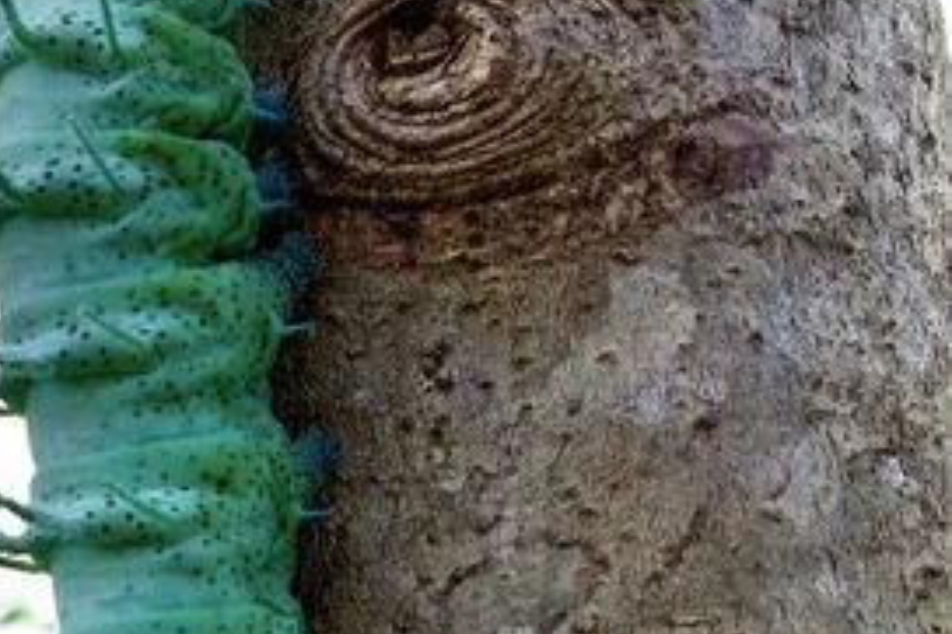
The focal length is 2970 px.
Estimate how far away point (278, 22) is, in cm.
21.9
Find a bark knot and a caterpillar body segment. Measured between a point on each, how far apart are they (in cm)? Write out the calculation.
Bark knot: at (512, 99), depth ≈ 20.5 cm
Caterpillar body segment: at (159, 450), depth ≈ 21.8 cm
Difference across the image ≈ 3.4 cm
Depth difference = 21.8 - 20.5 = 1.3 cm
Distance = √(difference across the image² + depth difference²) = √(3.4² + 1.3²) = 3.6 cm
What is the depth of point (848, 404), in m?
0.208
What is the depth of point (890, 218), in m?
0.213
